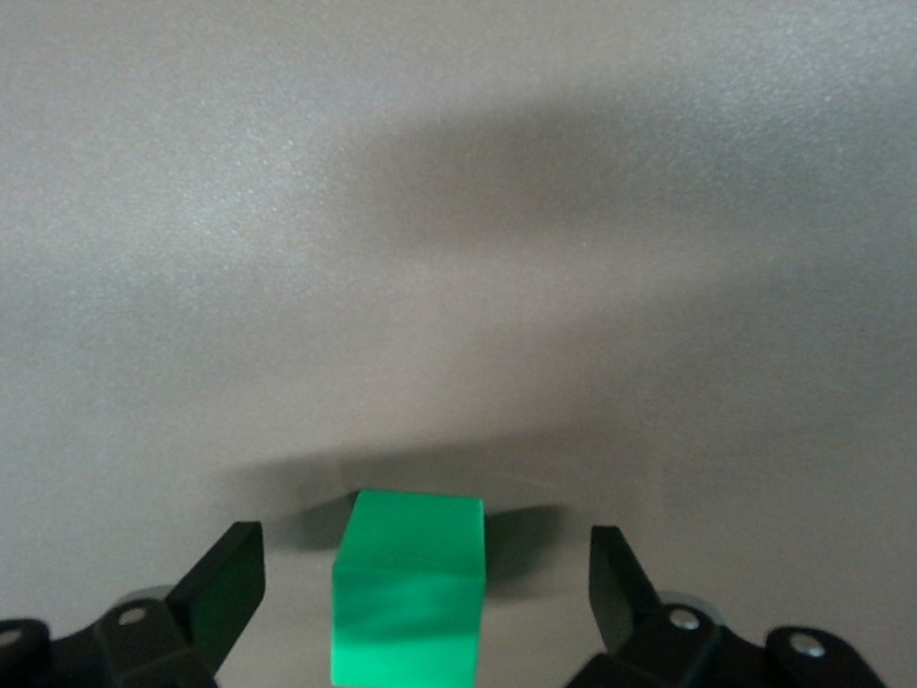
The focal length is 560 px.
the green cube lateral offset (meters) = left: 0.002
